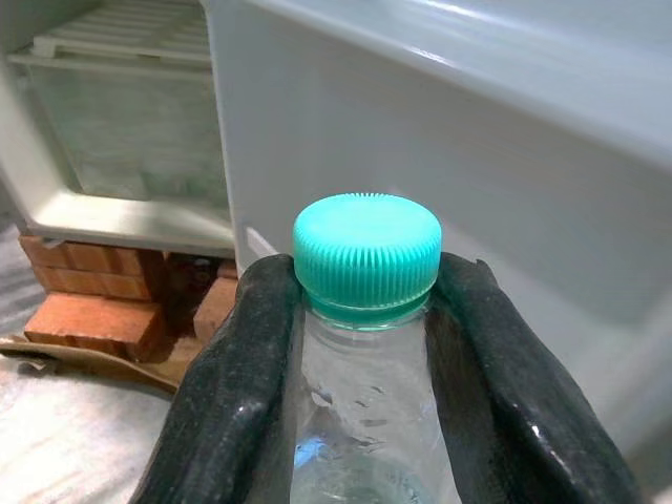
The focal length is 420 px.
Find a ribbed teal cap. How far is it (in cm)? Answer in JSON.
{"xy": [366, 251], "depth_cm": 7.3}
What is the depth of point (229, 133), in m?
0.370
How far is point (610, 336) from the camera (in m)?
0.223
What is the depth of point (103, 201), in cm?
71.1
